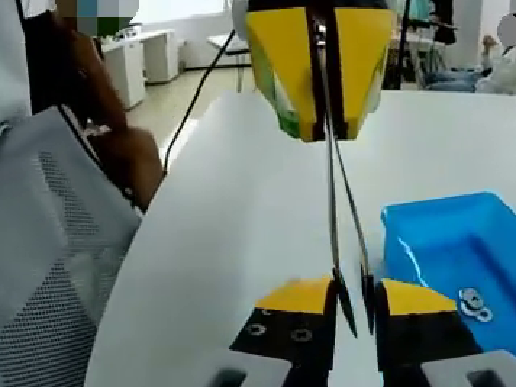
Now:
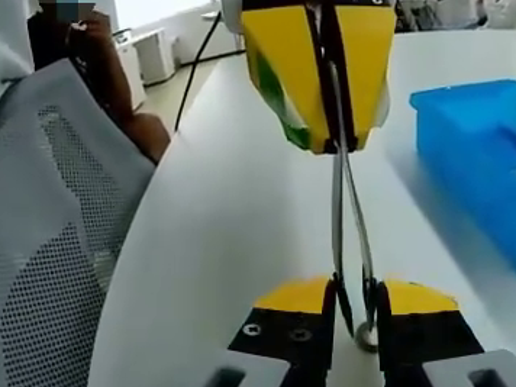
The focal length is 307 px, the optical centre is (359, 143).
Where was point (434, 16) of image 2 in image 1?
[439, 60]
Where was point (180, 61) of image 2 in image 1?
[185, 65]
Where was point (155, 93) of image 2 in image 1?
[156, 93]
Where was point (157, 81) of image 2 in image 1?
[159, 81]
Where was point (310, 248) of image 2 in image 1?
hidden
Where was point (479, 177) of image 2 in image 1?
hidden
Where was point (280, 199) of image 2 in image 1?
[249, 288]
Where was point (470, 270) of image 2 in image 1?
out of view
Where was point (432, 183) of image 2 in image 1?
hidden
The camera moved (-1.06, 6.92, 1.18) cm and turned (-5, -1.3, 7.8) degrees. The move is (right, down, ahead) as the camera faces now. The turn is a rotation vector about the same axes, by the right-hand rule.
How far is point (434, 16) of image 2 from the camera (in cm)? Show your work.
Match in image 1: (439, 60)
Lens distortion: too large to triangulate
Depth by eye ≈ 225.6 cm
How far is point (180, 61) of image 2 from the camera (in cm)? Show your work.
Match in image 1: (185, 65)
Lens distortion: too large to triangulate
Depth by eye ≈ 385.5 cm
